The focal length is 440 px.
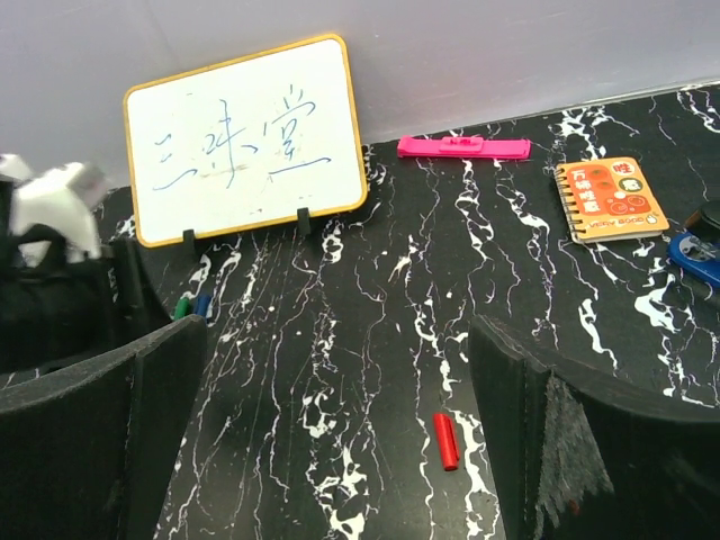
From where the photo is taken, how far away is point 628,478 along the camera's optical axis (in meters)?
0.065

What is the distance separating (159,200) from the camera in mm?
549

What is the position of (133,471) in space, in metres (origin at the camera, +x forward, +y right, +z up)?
(0.097, -0.050, -0.044)

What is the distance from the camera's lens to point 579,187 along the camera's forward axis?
0.453 metres

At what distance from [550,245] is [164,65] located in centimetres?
51.7

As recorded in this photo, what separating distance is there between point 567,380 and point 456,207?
426mm

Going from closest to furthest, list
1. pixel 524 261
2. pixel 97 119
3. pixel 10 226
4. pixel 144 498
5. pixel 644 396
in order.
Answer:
pixel 644 396
pixel 144 498
pixel 10 226
pixel 524 261
pixel 97 119

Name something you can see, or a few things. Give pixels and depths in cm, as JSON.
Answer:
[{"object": "red pen cap", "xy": [447, 440], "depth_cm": 34.3}, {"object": "black marbled table", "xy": [371, 338], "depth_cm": 42.5}]

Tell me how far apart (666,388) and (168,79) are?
62.4 centimetres

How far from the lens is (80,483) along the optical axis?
0.256 ft

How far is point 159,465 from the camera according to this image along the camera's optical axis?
0.360 ft

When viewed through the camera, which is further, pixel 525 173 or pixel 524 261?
pixel 525 173

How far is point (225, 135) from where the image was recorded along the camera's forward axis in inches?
21.18

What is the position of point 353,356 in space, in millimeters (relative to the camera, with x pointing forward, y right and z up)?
(419, -7, -77)

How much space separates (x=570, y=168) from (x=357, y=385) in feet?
1.050

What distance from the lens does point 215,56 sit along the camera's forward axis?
0.551 m

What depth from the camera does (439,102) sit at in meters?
0.574

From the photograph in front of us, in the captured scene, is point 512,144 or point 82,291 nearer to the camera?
point 82,291
